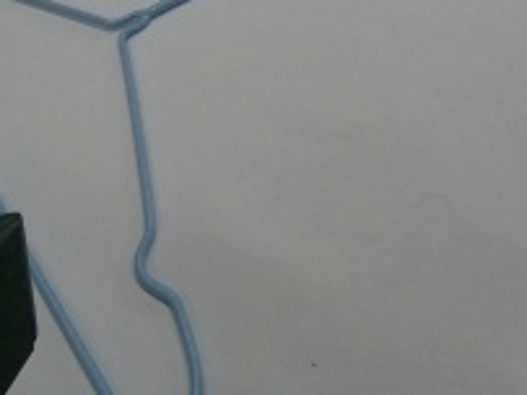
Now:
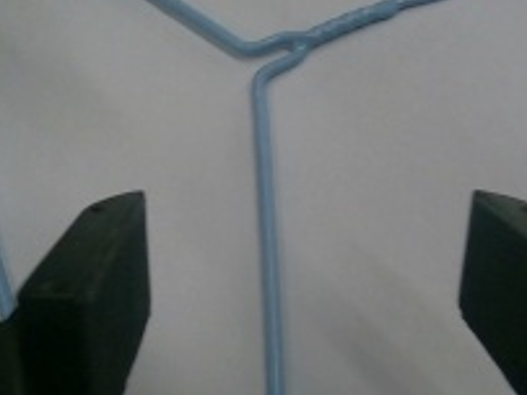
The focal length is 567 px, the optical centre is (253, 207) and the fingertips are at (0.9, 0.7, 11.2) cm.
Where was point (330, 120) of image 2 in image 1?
[167, 51]
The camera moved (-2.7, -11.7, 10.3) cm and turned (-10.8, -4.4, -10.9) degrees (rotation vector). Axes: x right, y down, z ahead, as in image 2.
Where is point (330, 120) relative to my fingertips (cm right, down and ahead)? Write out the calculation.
Match in image 1: (167, 51)
Lens distortion: small
Without the rotation = (167, 51) rotated by (10.8, 4.4, 10.9) degrees = (250, -80)
Disparity in y = -80 - 120 = -200 px
Pixels from centre = -80 - 207 = -287 px
Depth = (focal length * move down - pixels from centre * move ahead) / disparity = (567 * (-11.7) - (-287) * 10.3) / (-200) = (-6633.9 - (-2956.1)) / (-200) = -3677.8 / (-200) = 18.4 cm
Right of the camera = (x - centre x) * depth / focal length = (330 - 253) * 18.4 / 567 = 2.5 cm
Down from the camera = (y - centre y) * depth / focal length = (120 - 207) * 18.4 / 567 = -2.8 cm
From the fingertips = (right, down, depth) - fingertips = (2.5, -2.8, 18.4) - (0.9, 0.7, 11.2) = (1.6, -3.5, 7.2) cm
Between the fingers? no
